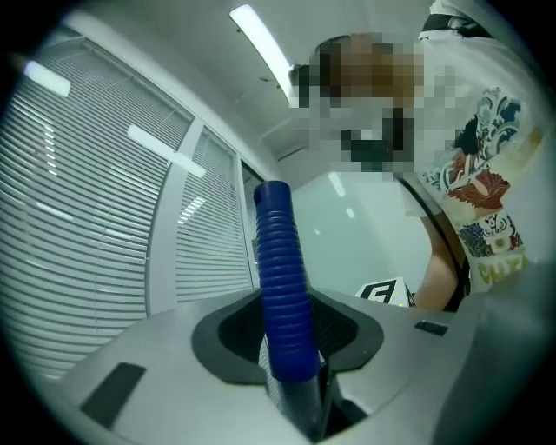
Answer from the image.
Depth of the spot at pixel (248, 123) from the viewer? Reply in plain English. The depth is 205 centimetres.
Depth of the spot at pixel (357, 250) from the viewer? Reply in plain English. The depth is 123 centimetres.
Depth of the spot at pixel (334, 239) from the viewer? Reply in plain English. The depth is 140 centimetres.
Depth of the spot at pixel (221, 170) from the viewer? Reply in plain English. The depth is 83 centimetres.
